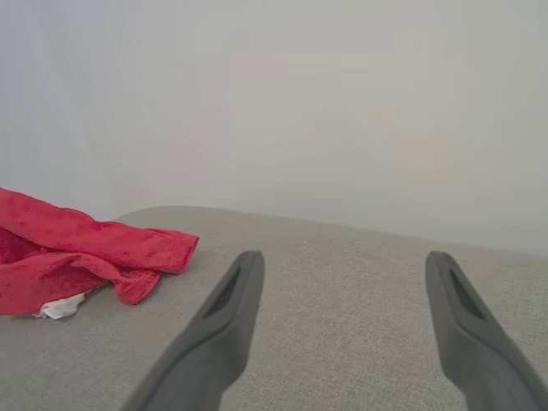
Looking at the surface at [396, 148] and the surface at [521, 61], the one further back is the surface at [396, 148].
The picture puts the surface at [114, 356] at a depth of 35.4 cm.
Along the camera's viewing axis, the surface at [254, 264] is 10.4 cm out.
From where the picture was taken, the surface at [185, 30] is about 69.7 cm away.
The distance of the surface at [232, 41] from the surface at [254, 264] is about 61.4 cm.
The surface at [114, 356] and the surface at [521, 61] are 50.8 cm apart.
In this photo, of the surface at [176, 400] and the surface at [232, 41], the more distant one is the surface at [232, 41].
